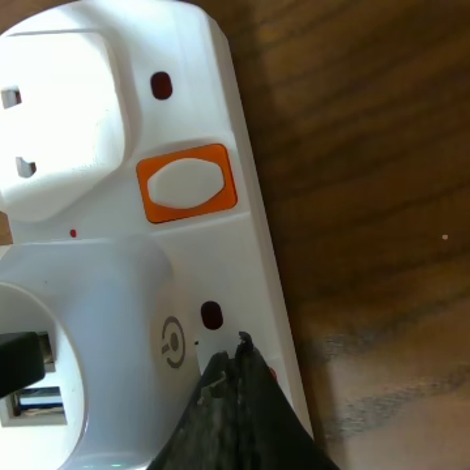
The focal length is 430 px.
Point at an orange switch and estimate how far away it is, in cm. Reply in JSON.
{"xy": [186, 183], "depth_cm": 9.9}
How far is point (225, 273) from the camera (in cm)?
10.0
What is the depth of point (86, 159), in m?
0.101
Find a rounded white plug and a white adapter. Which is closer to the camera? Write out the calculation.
Rounded white plug: pixel (48, 118), depth ~ 10.3 cm
White adapter: pixel (24, 325), depth ~ 7.2 cm
Depths: 7.2 < 10.3
Closer: white adapter
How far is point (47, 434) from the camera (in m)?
0.072
